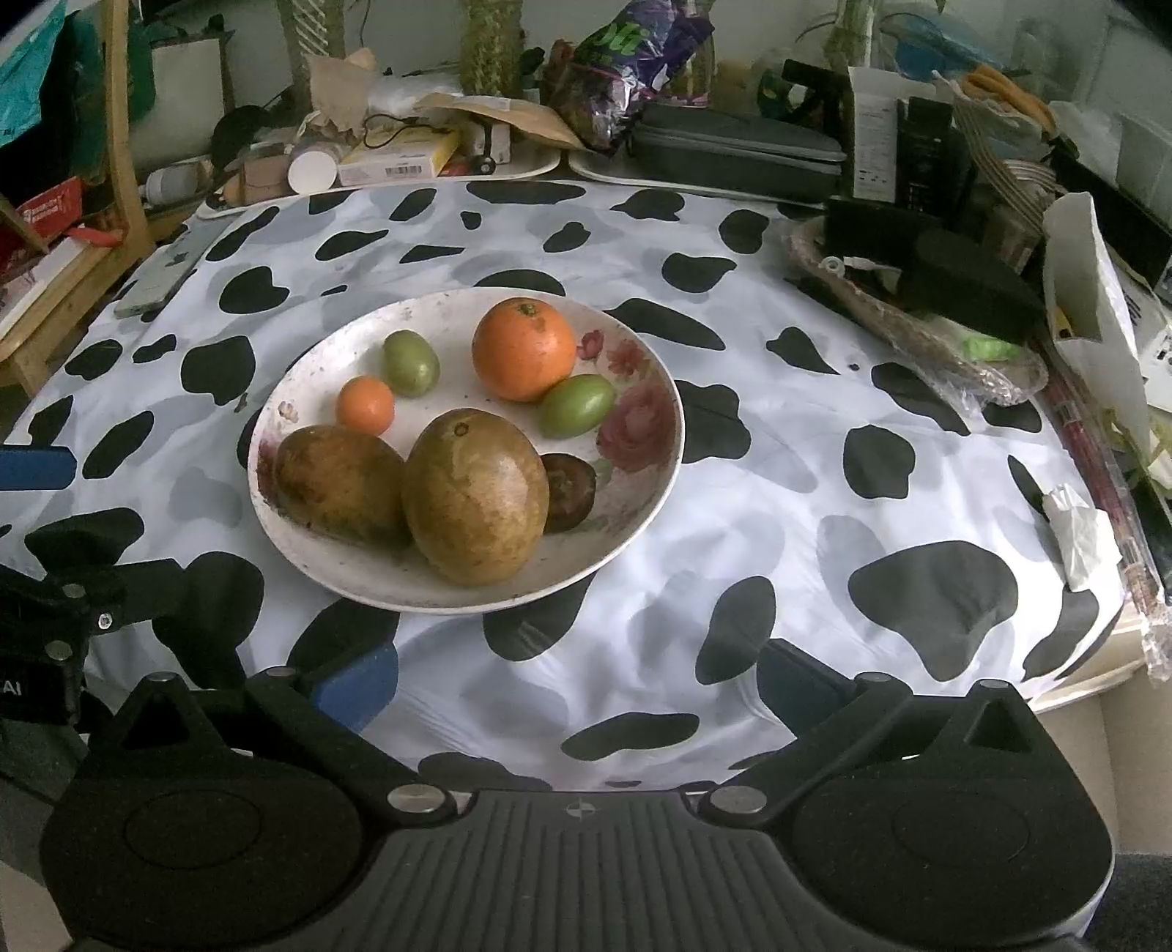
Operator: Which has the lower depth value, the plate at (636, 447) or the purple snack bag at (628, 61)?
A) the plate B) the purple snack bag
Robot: A
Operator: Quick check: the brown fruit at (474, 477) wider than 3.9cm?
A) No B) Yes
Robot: B
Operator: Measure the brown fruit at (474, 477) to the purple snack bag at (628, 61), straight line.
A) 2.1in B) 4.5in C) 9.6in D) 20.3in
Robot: D
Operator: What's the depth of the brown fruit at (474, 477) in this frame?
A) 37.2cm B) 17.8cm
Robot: B
